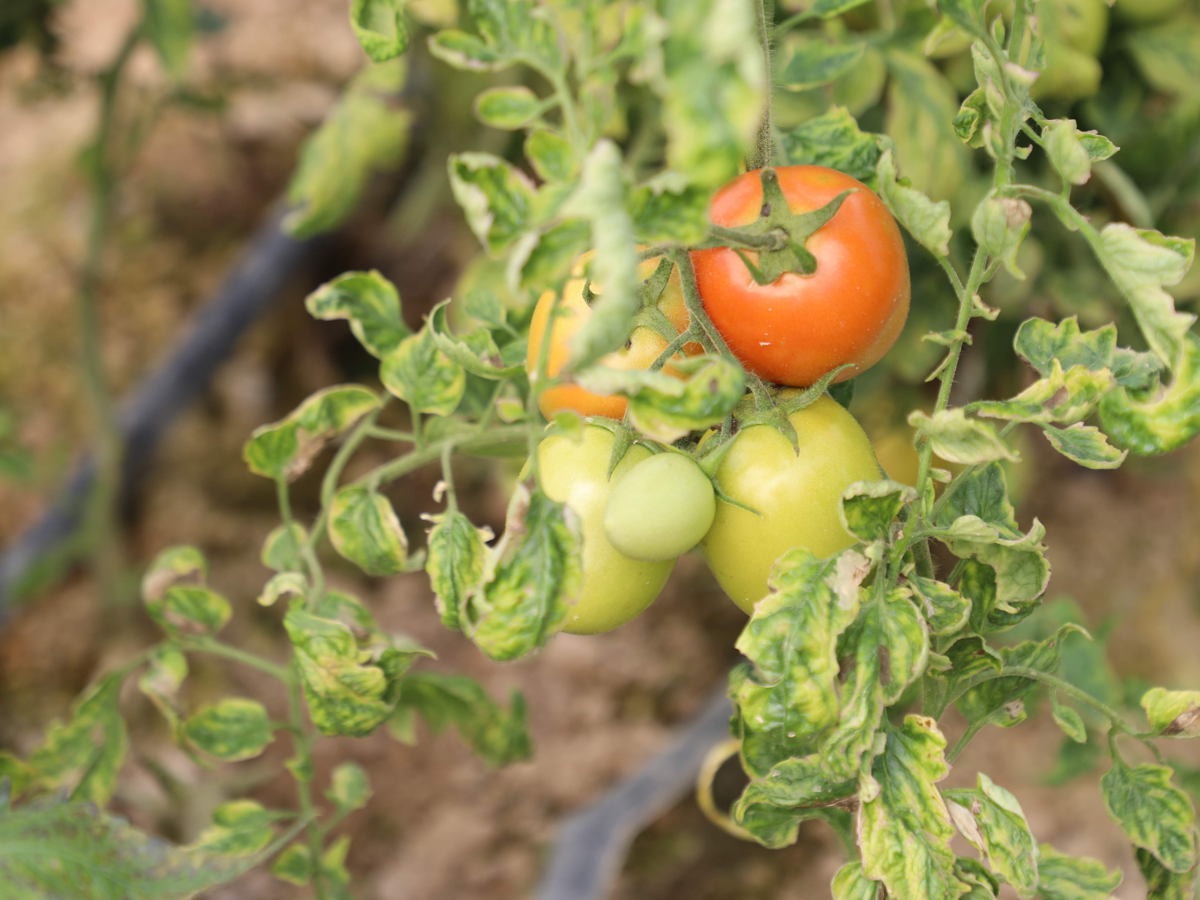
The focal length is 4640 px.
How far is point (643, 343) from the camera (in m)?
1.242
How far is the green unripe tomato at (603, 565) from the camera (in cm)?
122.7
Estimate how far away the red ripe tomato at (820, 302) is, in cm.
122.8
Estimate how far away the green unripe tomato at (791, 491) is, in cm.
122.4
